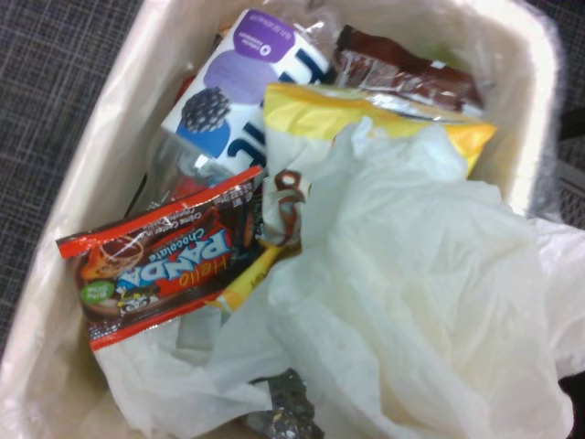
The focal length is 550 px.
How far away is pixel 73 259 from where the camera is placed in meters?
0.24

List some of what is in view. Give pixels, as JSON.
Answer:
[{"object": "yellow wrapper", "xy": [366, 113]}, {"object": "red Hello Panda packet", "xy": [175, 261]}, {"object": "bin", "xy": [111, 110]}, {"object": "tissue", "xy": [411, 275]}]

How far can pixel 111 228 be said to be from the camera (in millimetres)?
239

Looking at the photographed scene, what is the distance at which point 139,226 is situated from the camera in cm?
24.3

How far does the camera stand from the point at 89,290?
0.25m
